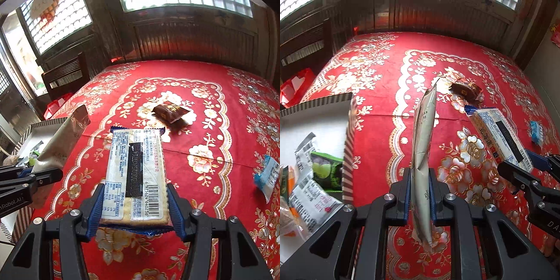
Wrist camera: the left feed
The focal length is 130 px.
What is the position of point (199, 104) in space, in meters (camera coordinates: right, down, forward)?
(0.140, -0.086, 0.283)

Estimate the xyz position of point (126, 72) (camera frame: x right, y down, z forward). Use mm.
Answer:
(-53, -289, 512)

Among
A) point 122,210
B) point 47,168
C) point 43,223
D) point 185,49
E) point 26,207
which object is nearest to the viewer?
point 43,223

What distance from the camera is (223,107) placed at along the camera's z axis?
263 mm

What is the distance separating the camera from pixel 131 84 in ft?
1.369

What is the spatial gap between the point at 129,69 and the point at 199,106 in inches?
15.34

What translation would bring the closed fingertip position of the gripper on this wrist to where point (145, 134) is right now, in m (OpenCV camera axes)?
(0.011, -0.055, 0.024)

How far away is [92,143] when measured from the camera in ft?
0.883

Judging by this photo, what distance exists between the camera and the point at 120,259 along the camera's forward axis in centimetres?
11.9

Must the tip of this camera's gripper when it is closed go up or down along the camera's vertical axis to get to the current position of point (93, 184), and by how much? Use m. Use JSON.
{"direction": "down", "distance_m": 0.025}

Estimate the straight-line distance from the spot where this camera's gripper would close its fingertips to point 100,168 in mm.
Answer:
116

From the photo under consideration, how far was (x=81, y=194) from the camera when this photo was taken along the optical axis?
0.641 feet

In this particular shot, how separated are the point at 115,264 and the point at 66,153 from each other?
16.6 cm

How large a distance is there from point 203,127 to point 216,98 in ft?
0.408

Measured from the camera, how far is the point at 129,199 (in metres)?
0.101

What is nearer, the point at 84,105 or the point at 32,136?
the point at 84,105

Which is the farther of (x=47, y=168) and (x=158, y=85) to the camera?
(x=158, y=85)

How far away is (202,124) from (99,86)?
40.1 cm

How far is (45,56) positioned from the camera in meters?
0.732

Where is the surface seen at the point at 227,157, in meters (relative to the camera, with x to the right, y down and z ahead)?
(0.147, 0.025, 0.185)

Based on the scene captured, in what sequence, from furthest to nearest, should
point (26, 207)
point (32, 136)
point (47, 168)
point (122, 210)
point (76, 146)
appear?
point (32, 136), point (76, 146), point (26, 207), point (47, 168), point (122, 210)

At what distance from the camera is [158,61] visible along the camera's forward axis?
541mm

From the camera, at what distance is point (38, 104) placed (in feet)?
4.949

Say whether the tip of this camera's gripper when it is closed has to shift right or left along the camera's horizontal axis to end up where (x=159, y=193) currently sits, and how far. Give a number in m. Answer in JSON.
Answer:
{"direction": "right", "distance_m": 0.022}

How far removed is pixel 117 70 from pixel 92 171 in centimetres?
52.3

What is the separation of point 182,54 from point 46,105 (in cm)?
183.3

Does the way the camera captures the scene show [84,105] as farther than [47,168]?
Yes
